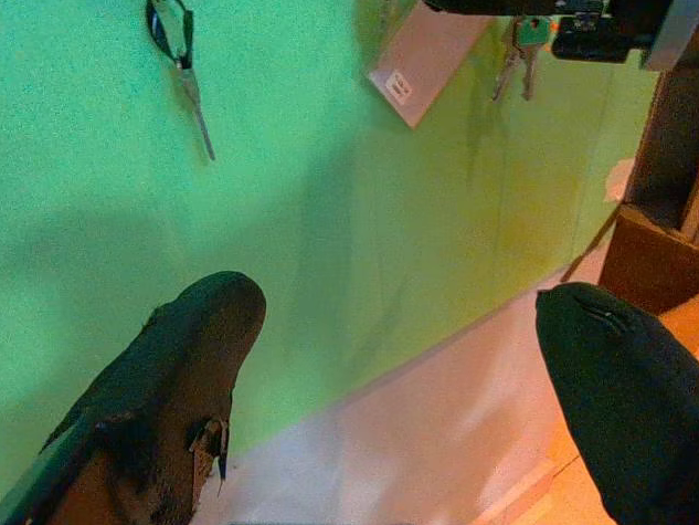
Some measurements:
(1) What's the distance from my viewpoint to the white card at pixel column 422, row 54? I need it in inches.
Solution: 9.9 in
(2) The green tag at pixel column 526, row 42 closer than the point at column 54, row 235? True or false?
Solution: False
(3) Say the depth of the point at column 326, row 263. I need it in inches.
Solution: 11.7 in
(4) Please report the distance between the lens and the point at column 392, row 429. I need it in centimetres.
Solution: 47.0 cm
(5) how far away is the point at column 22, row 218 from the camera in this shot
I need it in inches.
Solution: 7.7 in
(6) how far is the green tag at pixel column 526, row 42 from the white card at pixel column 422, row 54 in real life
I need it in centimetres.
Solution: 7.9 cm
